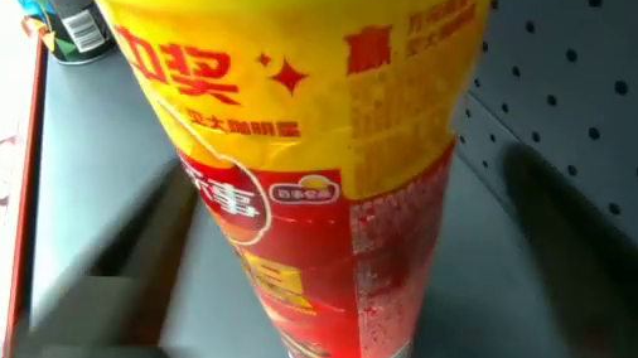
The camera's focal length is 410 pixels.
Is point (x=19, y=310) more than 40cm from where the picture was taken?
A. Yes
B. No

B

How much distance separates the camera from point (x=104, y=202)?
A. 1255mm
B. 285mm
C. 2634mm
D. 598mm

B

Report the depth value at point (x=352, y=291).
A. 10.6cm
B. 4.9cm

A

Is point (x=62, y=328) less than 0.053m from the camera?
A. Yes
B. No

B

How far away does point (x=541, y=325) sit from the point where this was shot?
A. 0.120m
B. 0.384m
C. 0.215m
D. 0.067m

C

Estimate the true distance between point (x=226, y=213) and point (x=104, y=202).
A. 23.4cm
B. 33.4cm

A

